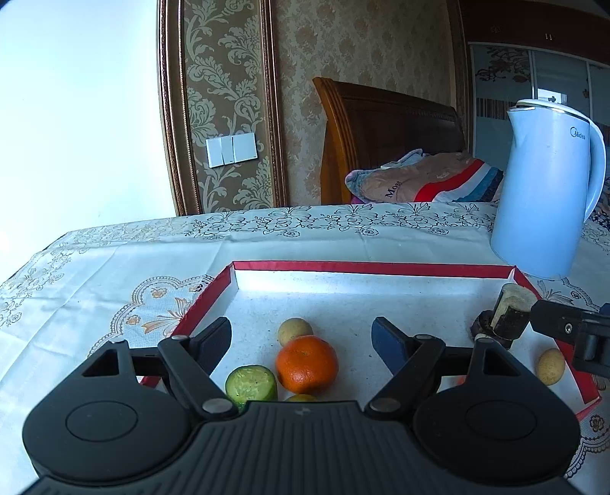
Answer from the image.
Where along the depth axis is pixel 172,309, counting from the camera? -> About 285 millimeters.
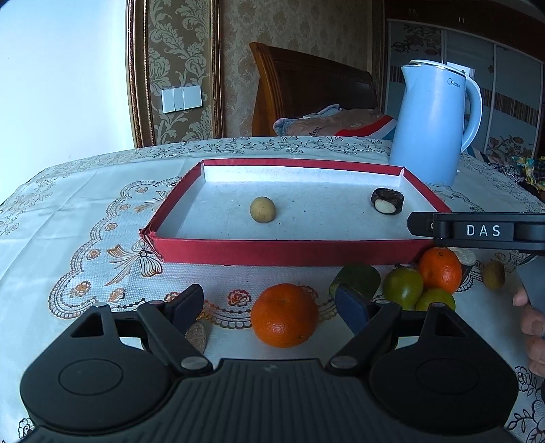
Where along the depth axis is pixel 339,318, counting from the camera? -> About 177 millimeters.
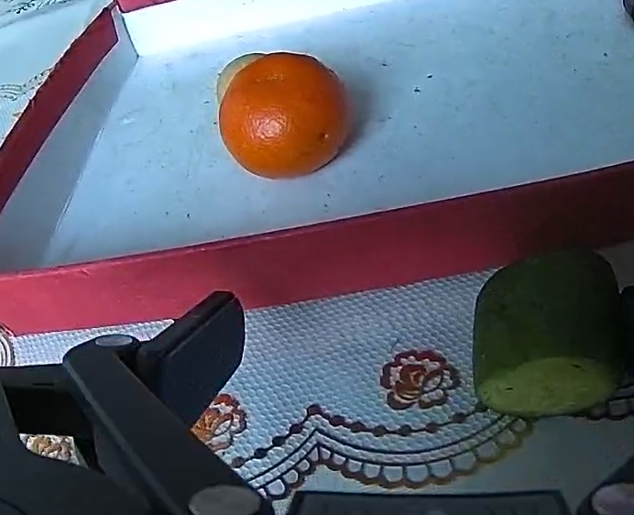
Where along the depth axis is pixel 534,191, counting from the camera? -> About 154 millimeters.
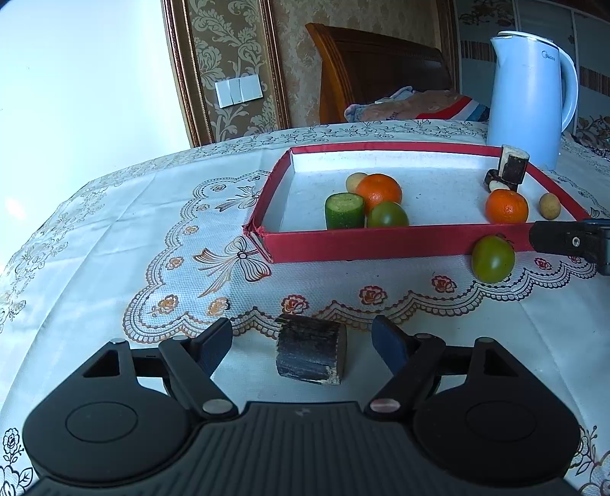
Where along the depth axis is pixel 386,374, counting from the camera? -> About 140 millimeters.
